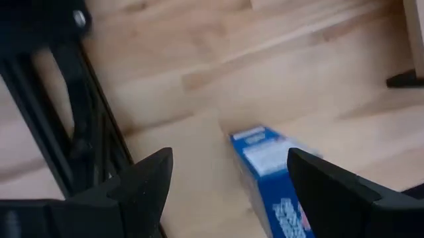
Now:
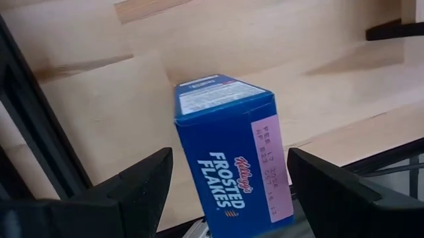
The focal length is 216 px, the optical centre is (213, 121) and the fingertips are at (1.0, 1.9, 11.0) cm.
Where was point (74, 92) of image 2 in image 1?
[148, 145]
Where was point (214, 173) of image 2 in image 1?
[283, 216]
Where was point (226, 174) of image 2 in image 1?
[292, 217]
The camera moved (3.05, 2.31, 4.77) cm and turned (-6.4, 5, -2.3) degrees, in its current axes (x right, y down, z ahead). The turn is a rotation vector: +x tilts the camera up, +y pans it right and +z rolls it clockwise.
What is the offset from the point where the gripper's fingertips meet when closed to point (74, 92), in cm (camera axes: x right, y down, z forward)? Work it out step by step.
In image 1: (148, 145)
Lens distortion: small
Corrected for the turn = (148, 145) rotated by (6.4, -5, 2.3) degrees = (127, 118)
Parallax in x = 127 − 74 = 53 px
Pixels from centre = 127 − 213 = -86 px
Depth = (focal length × move right − pixels from centre × move ahead) / parallax = (216 × 3.05 − (-86) × 4.77) / 53 = (658.8 − (-410.22)) / 53 = 1069.02 / 53 = 20.2 cm
Right of the camera ≈ -13.2 cm
Down from the camera ≈ -2.7 cm
Offset = (right, down, depth) − fingertips = (-13.2, -2.7, 20.2) − (1.0, 1.9, 11.0) = (-14.2, -4.6, 9.2) cm
Between the fingers? no
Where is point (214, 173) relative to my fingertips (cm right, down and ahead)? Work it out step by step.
In image 1: (283, 216)
Lens distortion: small
Corrected for the turn = (283, 216) rotated by (6.4, -5, 2.3) degrees = (257, 189)
Parallax in x = 257 − 214 = 43 px
Pixels from centre = 257 − 213 = 44 px
Depth = (focal length × move right − pixels from centre × move ahead) / parallax = (216 × 3.05 − 44 × 4.77) / 43 = (658.8 − 209.88) / 43 = 448.92 / 43 = 10.4 cm
Right of the camera = (x − centre x) × depth / focal length = (214 − 213) × 10.4 / 216 = 0.0 cm
Down from the camera = (y − centre y) × depth / focal length = (173 − 121) × 10.4 / 216 = 2.5 cm
Offset = (right, down, depth) − fingertips = (0.0, 2.5, 10.4) − (1.0, 1.9, 11.0) = (-1.0, 0.6, -0.6) cm
Between the fingers? yes
